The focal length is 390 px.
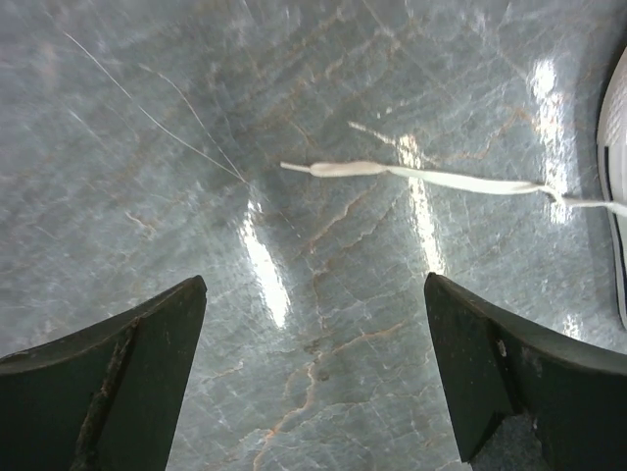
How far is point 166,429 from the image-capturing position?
111mm

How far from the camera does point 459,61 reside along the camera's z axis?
0.24 metres

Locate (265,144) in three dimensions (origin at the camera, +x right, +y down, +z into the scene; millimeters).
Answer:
(-34, -58, 241)

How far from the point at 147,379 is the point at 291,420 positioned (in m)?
0.23

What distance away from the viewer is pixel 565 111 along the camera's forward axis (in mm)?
254

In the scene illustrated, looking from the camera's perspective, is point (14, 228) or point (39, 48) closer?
point (39, 48)

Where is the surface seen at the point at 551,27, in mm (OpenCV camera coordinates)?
(145, -131, 238)

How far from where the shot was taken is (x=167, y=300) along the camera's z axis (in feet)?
0.37

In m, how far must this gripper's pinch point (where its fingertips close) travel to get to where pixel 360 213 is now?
0.12

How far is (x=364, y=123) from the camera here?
24.3cm

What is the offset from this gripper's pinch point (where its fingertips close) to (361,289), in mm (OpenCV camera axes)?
(31, 19, 126)

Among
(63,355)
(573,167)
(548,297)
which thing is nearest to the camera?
(63,355)

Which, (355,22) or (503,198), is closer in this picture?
(355,22)

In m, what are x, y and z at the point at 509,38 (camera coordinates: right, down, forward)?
(0.119, -0.124, 0.238)

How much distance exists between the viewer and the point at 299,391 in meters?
0.29

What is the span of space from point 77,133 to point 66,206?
4.6cm

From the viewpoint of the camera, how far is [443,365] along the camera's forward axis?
0.13 meters

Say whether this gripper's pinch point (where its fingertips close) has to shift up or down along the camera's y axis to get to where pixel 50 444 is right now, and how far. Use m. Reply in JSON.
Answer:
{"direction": "down", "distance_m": 0.017}

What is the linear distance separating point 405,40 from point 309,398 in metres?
0.26

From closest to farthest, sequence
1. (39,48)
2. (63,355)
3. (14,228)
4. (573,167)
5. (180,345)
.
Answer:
(63,355) < (180,345) < (39,48) < (14,228) < (573,167)

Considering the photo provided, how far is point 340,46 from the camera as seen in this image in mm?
229

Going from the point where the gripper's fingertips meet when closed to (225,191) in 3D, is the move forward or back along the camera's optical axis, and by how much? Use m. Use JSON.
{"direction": "forward", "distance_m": 0.097}

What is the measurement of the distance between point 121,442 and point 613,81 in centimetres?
31.5

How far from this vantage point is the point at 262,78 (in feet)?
0.75

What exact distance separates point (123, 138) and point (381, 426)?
284mm

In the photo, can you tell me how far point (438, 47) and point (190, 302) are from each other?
0.688 feet

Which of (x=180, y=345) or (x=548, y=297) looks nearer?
(x=180, y=345)
